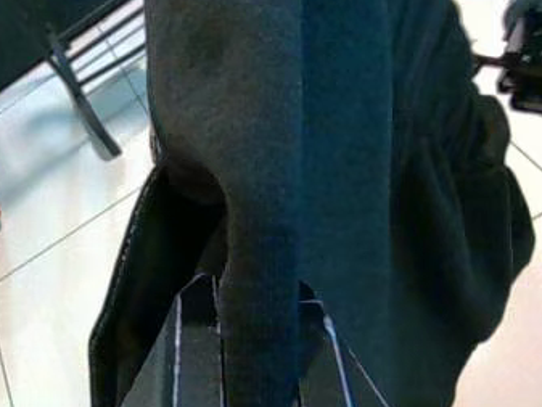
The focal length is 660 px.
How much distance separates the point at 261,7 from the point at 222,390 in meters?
0.057

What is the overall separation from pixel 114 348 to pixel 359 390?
0.196 ft

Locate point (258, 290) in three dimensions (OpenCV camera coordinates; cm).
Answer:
(-0.2, 1.0, 7.7)

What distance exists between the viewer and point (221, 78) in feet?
0.319

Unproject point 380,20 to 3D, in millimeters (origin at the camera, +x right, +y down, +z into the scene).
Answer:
(21, -35, 130)

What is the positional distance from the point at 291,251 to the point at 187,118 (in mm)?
32

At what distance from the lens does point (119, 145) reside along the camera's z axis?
1420 millimetres

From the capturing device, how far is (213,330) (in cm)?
8.0

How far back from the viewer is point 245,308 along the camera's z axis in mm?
77

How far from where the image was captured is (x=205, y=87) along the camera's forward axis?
0.099m

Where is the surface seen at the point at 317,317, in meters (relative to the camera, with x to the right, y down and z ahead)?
(0.006, 0.015, 0.085)

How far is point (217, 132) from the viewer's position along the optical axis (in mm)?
91

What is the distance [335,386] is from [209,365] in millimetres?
14

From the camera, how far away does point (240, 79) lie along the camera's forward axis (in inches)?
3.67

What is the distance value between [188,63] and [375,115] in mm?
41

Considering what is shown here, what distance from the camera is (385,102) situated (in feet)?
0.429

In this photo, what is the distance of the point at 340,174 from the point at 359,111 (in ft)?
0.042

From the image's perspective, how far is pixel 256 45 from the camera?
0.095 m
